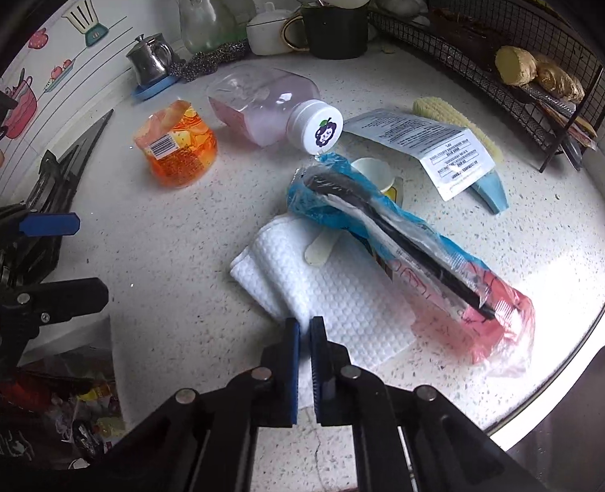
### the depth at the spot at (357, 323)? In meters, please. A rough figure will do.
Around 0.10 meters.

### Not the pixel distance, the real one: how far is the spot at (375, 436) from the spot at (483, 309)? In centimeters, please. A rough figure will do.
I get 6 centimeters.

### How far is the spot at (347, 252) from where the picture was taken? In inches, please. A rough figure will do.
That's 4 inches.

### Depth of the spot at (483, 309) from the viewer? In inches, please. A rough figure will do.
3 inches.

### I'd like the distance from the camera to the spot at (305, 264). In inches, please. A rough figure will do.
The depth is 4 inches.

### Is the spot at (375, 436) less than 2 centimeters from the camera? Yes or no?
no

